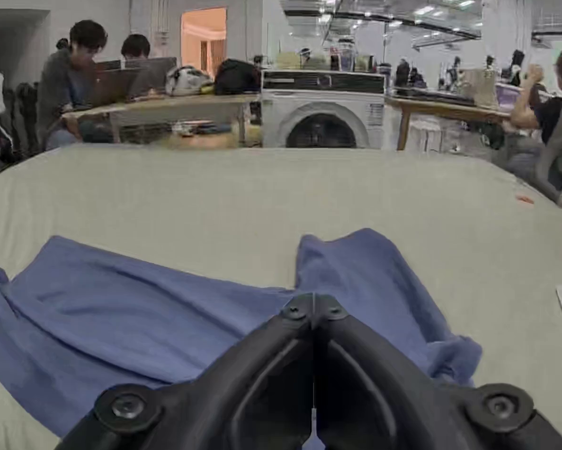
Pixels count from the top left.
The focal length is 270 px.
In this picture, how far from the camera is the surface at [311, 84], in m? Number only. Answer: 1.08
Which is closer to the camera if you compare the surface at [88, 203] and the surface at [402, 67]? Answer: surface at [88, 203]
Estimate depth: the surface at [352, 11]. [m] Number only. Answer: 5.77
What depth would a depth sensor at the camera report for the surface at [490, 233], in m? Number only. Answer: 0.42
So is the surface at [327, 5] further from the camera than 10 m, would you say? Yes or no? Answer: No
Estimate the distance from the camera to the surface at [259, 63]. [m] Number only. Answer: 2.19
